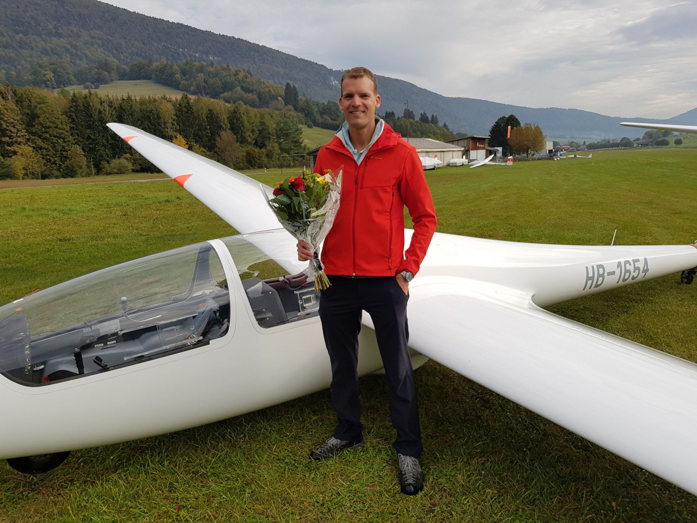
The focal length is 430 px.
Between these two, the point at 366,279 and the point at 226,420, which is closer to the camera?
the point at 366,279

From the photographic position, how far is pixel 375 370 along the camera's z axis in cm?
374

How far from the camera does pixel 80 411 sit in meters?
2.62

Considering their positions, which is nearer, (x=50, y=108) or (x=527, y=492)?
(x=527, y=492)

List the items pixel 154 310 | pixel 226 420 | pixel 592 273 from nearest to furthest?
pixel 154 310
pixel 226 420
pixel 592 273

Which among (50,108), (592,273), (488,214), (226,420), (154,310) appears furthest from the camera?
(50,108)

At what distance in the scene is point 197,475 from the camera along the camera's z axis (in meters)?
2.99

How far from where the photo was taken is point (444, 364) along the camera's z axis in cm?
280

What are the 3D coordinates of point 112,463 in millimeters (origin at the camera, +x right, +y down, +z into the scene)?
(-1726, 1479, 3109)

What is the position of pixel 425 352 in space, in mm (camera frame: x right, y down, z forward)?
(526, 623, 2902)

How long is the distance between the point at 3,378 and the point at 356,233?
7.36ft

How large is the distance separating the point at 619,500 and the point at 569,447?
517 millimetres

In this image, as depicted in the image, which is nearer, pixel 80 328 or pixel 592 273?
pixel 80 328

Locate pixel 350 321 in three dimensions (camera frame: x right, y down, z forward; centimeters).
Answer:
(2, 38, 270)

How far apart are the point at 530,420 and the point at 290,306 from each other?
2.24 metres

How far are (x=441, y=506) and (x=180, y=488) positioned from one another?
68.3 inches

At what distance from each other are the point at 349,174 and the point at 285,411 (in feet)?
7.39

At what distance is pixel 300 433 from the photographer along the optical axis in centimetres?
339

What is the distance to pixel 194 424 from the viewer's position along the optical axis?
2.99 metres

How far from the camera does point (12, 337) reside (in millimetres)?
2674

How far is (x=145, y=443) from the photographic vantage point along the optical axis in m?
3.30

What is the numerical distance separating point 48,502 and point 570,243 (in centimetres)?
1051

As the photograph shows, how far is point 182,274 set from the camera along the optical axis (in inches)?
127
